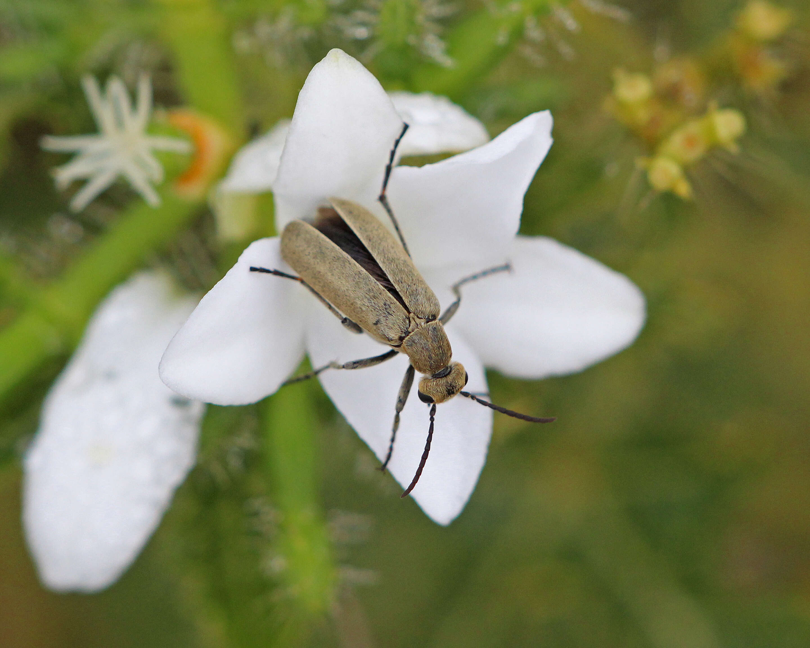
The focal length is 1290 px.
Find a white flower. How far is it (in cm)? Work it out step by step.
Pixel: (442, 247)
Endpoints: (225, 276), (643, 299)
Size in the image = sqrt((643 - 225)**2 + (299 - 276)**2) = 419 px
Real size ~ 2.1 cm
Depth = focal length * real size / size in the image = 1290 * 2.1 / 419 = 6.5 cm
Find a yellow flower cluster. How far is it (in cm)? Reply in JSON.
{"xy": [672, 122], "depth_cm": 7.9}
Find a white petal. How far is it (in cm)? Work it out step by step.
Pixel: (110, 443)
Endpoints: (69, 589), (154, 275)
Size in the image = sqrt((154 - 69)**2 + (589 - 275)**2) = 325 px
Real size ~ 1.8 cm
Depth = focal length * real size / size in the image = 1290 * 1.8 / 325 = 7.1 cm
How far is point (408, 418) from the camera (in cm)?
6.7
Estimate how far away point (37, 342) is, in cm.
7.4
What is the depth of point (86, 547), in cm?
7.0
